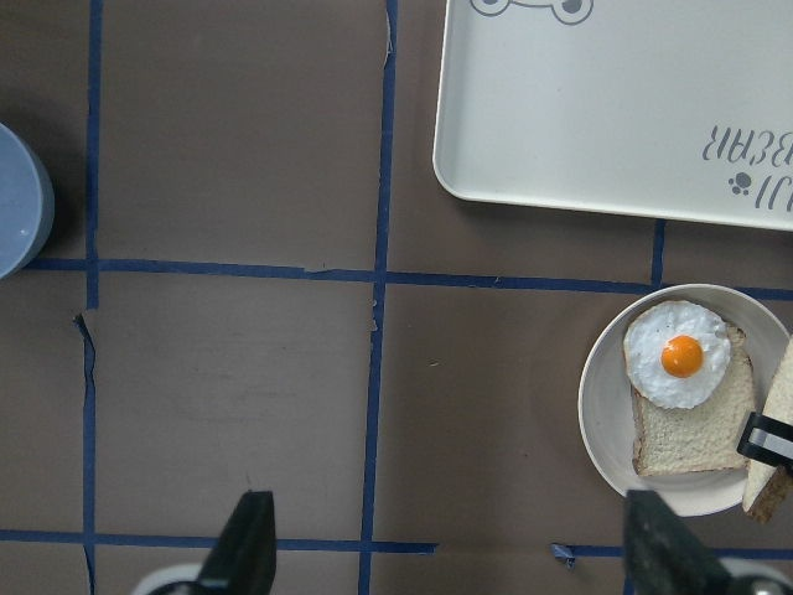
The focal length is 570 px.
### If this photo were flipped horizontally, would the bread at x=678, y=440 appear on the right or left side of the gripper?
left

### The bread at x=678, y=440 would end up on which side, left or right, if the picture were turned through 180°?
left

